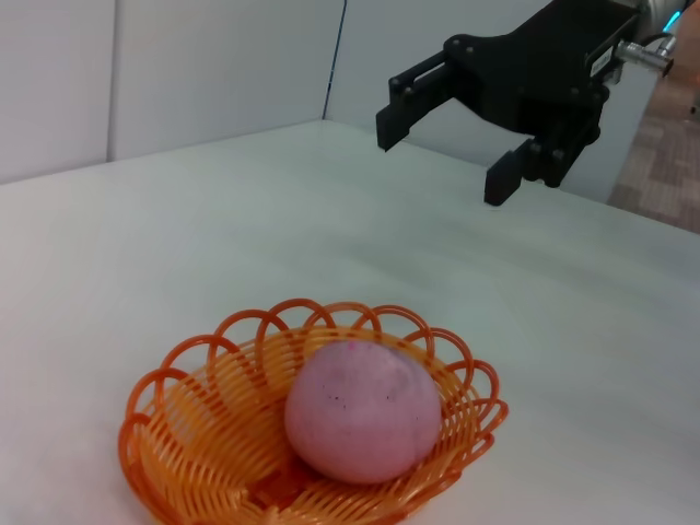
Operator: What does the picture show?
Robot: A round pink object sits in an orange woven basket on a white surface, with a black robotic gripper above.
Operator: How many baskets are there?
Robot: There is one basket.
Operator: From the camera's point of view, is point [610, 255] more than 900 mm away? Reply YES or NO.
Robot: NO
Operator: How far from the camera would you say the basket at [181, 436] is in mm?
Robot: 250
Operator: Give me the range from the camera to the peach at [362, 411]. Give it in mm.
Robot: 247
